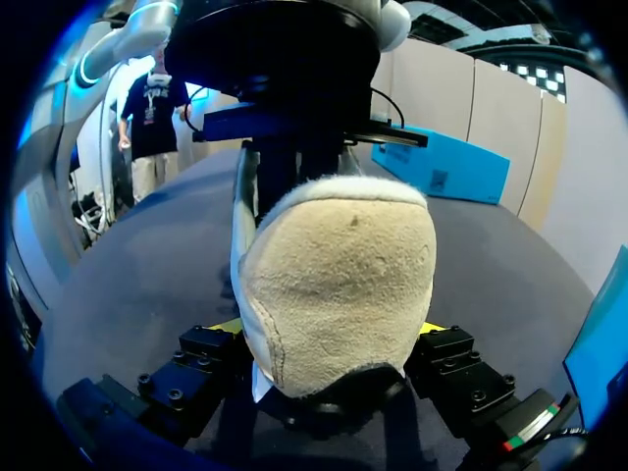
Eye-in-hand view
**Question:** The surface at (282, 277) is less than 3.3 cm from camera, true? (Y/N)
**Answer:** N.

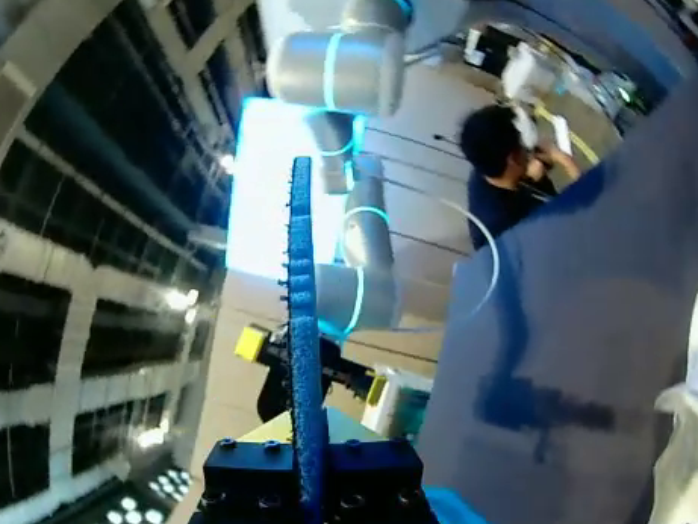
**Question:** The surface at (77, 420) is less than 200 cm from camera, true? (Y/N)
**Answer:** N.

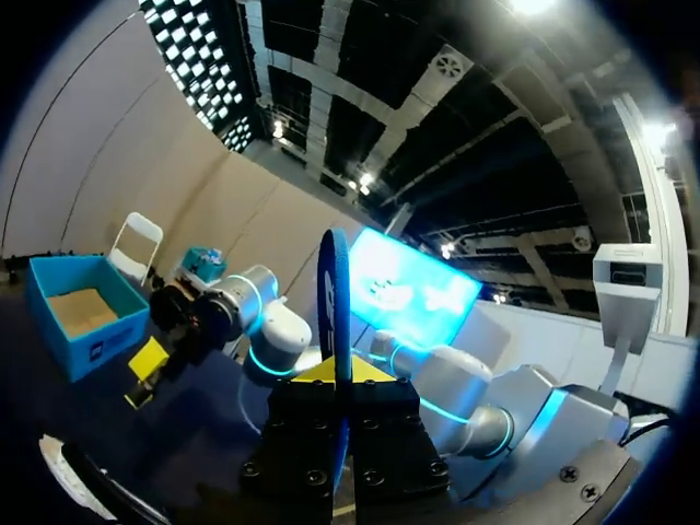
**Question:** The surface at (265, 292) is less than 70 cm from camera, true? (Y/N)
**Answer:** Y.

